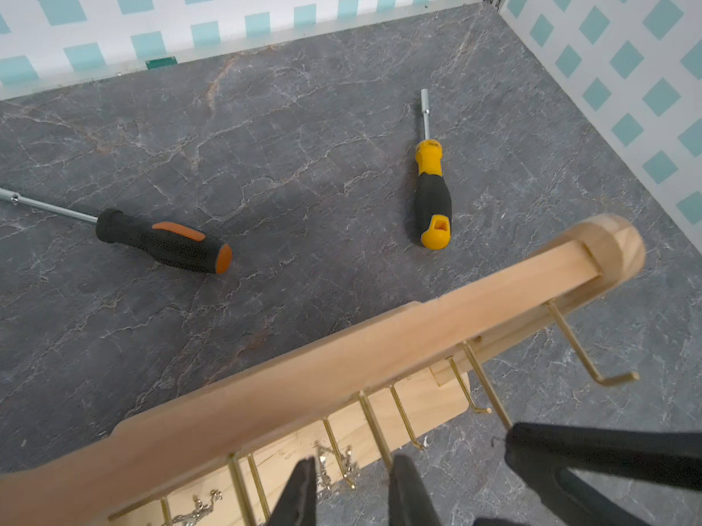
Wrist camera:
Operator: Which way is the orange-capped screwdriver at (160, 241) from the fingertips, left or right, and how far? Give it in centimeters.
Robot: left: 13.8 cm
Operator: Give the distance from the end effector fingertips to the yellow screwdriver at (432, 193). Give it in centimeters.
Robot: approx. 28.9 cm
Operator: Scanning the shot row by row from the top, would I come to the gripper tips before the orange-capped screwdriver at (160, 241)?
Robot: no
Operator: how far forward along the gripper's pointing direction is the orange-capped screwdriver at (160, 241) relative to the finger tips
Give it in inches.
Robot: approx. 7.7 in
